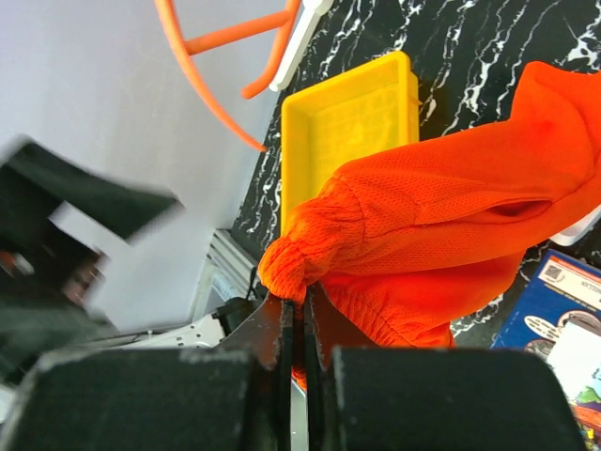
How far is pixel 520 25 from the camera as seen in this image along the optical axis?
1.466 feet

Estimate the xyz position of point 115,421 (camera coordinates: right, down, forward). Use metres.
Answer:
(-0.016, 0.016, 0.031)

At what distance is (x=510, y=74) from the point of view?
0.45m

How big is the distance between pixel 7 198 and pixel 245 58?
612mm

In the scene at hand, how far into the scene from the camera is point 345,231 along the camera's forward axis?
13.9 cm

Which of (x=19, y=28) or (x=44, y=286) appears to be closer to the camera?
(x=44, y=286)

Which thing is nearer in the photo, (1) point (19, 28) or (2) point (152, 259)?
(1) point (19, 28)

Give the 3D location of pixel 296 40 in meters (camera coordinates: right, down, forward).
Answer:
(-0.015, -0.365, 0.707)

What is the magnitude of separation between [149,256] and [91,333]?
67.2 centimetres

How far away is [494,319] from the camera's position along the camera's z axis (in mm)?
452

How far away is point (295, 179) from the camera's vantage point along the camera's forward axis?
0.66 m

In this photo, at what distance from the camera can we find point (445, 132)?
509mm

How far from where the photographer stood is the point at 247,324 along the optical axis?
9.1cm

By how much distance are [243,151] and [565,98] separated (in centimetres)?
61.4

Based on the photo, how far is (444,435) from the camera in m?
0.03

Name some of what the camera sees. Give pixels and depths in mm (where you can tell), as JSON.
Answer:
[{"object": "lifted shorts", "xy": [451, 207]}, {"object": "fabric", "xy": [300, 296], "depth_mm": 112}]

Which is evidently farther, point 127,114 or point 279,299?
point 127,114

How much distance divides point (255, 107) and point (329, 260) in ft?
2.44
